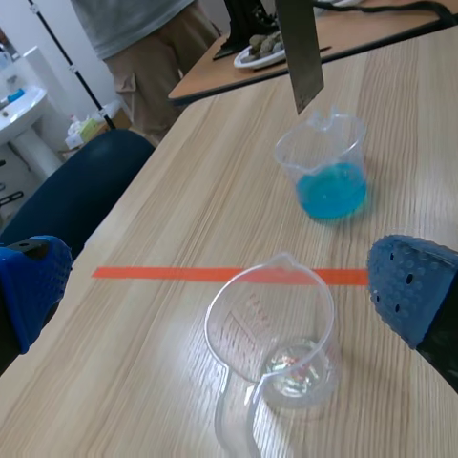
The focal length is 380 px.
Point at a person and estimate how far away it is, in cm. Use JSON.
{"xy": [139, 38], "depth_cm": 118.3}
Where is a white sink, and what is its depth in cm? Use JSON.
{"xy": [6, 114], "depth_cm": 234.2}
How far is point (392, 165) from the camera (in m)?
0.44
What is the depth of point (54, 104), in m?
2.39
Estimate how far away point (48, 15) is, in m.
1.98
